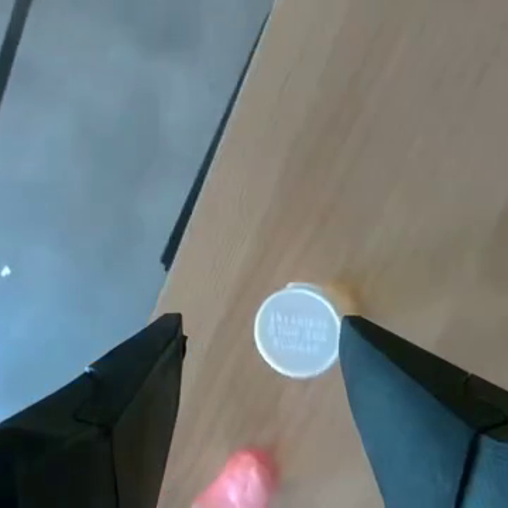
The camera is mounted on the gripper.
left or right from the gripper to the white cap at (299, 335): right
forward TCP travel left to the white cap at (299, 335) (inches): 0.7
